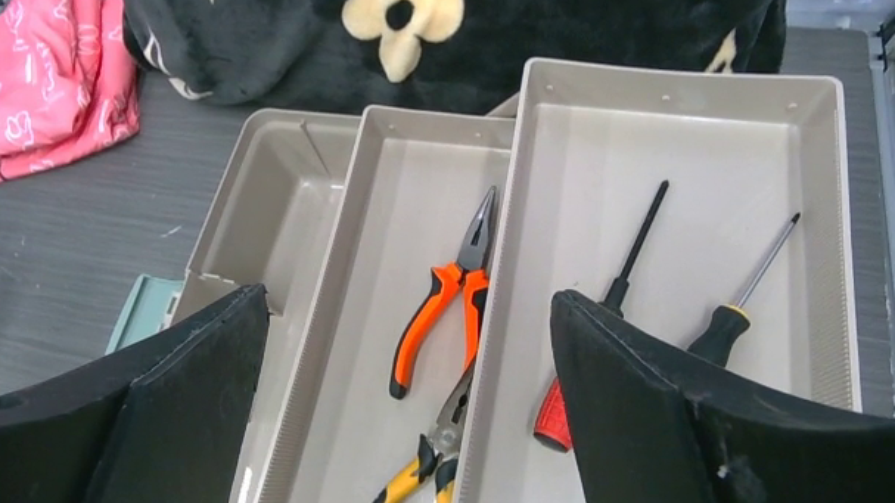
Q: How far away from the fingertips is the screwdriver at pixel <729, 322>? Roughly is fine.
A: 213 millimeters.
